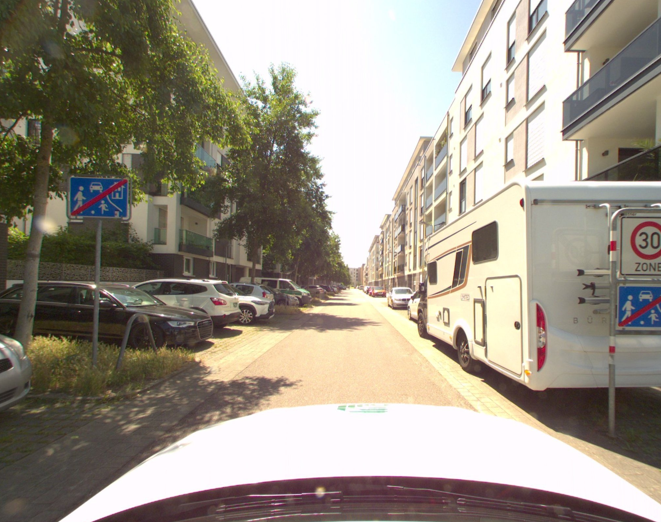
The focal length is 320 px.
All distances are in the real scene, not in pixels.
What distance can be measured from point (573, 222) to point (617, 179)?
0.69 metres

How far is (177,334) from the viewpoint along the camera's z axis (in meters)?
7.33

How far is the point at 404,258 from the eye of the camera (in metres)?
44.5

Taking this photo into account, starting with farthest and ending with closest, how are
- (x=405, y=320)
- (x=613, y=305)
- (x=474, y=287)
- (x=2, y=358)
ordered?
(x=405, y=320) → (x=474, y=287) → (x=2, y=358) → (x=613, y=305)

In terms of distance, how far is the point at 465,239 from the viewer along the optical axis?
533cm

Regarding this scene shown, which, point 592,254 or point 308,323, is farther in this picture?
point 308,323

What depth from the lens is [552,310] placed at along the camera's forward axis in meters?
3.44

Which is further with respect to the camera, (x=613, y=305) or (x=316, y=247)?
(x=316, y=247)

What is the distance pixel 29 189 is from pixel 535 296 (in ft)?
27.5

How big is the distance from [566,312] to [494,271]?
3.28 feet

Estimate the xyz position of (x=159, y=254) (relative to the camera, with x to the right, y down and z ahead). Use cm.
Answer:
(-1003, -35, 2000)

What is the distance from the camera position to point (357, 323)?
12.7m

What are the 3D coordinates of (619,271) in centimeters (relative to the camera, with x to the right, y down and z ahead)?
(292, 10, 294)

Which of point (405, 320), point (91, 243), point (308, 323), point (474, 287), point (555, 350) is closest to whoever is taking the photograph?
point (555, 350)

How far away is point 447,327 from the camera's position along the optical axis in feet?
20.4

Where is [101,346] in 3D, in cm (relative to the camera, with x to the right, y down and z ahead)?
(-417, 156, 615)

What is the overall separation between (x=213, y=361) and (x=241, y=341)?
7.43 feet

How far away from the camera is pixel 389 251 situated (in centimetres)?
6461

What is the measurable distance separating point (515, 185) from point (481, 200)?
86 cm

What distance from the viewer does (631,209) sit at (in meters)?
3.41

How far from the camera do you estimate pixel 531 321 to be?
338 centimetres

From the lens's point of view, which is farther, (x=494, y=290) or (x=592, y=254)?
(x=494, y=290)

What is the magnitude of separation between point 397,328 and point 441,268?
4.71 meters
